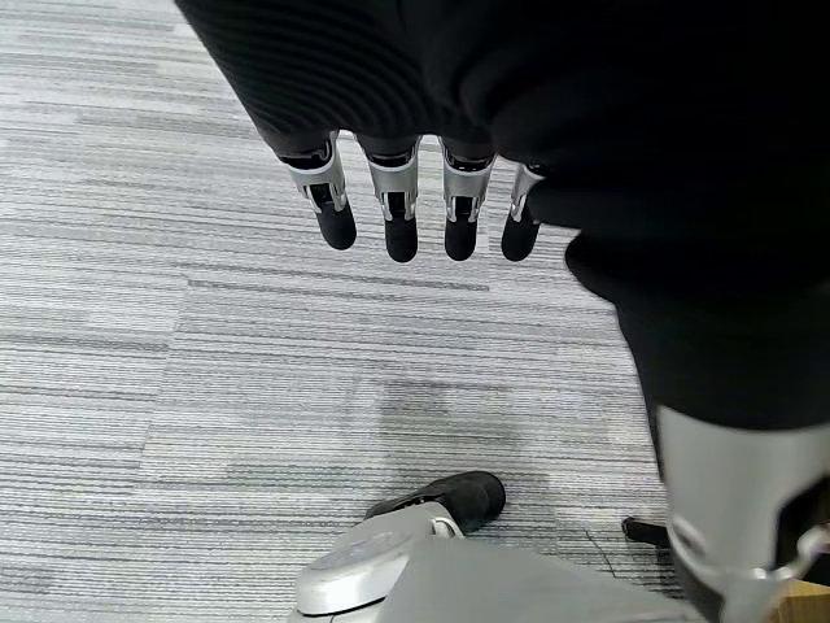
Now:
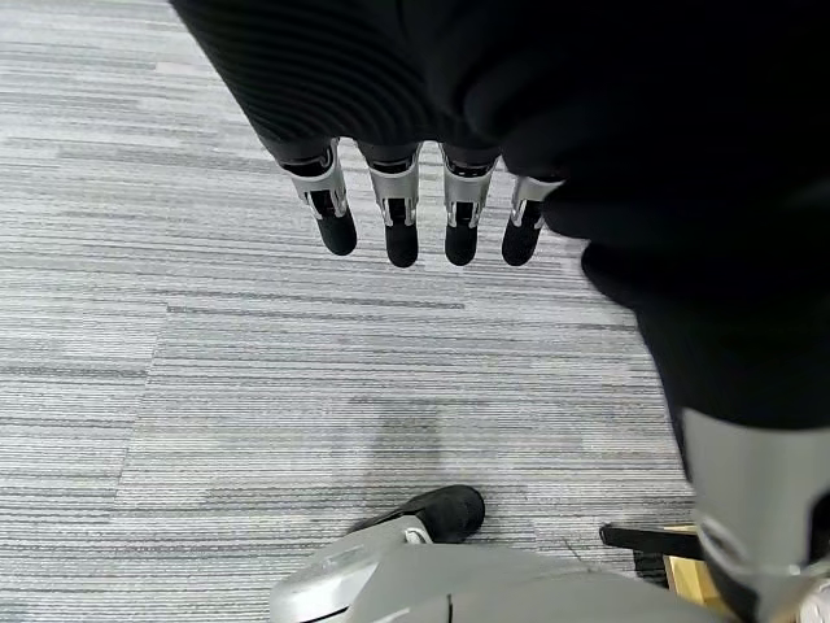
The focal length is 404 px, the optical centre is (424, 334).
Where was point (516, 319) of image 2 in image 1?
[543, 304]
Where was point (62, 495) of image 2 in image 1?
[87, 465]
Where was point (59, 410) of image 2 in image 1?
[82, 381]
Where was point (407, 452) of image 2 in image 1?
[428, 435]
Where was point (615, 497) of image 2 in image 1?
[639, 490]
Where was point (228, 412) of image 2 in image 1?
[249, 388]
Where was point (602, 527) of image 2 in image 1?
[625, 520]
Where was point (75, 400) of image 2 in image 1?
[98, 371]
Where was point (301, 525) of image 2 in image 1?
[321, 503]
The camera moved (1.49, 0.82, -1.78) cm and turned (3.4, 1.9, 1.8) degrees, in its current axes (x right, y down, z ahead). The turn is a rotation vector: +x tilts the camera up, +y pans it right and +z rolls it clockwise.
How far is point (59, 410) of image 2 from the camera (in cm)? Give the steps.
In image 1: (82, 381)
Lens distortion: small
Corrected for the turn = (82, 381) rotated by (-3.4, -1.9, -1.8) degrees = (57, 419)
Parallax in y = 419 - 410 = 9 px, too small to triangulate
Estimated depth ≈ 55.0 cm
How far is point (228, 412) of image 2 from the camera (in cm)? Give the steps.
In image 1: (249, 388)
Lens distortion: small
Corrected for the turn = (249, 388) rotated by (-3.4, -1.9, -1.8) degrees = (233, 419)
Parallax in y = 419 - 412 = 7 px, too small to triangulate
Estimated depth ≈ 57.6 cm
